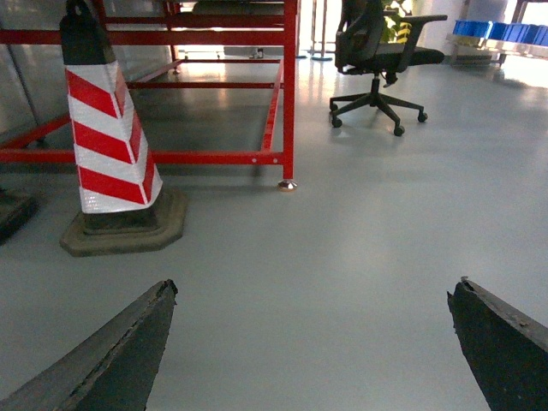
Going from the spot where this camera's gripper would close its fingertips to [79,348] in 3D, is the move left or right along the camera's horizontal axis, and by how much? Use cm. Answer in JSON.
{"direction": "left", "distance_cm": 5.2}

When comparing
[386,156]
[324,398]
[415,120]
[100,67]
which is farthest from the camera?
[415,120]

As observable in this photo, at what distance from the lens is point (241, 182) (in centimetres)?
143.5

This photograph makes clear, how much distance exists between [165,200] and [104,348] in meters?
1.206

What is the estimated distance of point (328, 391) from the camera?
27.23 inches

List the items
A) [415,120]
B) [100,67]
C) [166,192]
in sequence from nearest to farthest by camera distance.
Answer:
[100,67] → [166,192] → [415,120]

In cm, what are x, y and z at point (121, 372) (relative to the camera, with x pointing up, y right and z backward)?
(-3.6, -3.5, -7.6)

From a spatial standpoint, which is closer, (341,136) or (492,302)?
(492,302)

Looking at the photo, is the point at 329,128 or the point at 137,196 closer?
the point at 137,196

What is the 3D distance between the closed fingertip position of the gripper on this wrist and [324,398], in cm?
68.0

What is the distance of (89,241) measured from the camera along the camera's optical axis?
104.4 cm

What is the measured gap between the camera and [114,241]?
104.5 centimetres

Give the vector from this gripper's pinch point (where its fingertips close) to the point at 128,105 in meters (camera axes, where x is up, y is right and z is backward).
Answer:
(0.342, -0.458, -0.915)

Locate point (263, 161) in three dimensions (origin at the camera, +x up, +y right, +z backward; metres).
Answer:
(0.199, -0.062, -1.325)

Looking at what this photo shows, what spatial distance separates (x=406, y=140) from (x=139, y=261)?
4.968 feet

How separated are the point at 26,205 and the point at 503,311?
1451mm

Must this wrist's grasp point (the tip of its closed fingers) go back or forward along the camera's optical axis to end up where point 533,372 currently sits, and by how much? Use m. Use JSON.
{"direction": "back", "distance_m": 0.031}

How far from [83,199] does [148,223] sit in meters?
0.198

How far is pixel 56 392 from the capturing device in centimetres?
6.2

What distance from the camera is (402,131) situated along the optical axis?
1933 mm

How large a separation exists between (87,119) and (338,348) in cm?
88.4

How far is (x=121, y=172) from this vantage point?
100.9 cm

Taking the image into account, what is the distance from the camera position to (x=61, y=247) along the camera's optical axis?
1.066 meters

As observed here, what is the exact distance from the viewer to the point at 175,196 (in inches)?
50.14

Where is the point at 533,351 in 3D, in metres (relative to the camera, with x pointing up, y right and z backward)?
(-0.028, 0.052, -0.070)

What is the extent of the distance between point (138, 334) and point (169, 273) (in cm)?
93.0

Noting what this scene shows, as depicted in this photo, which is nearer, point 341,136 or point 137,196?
point 137,196
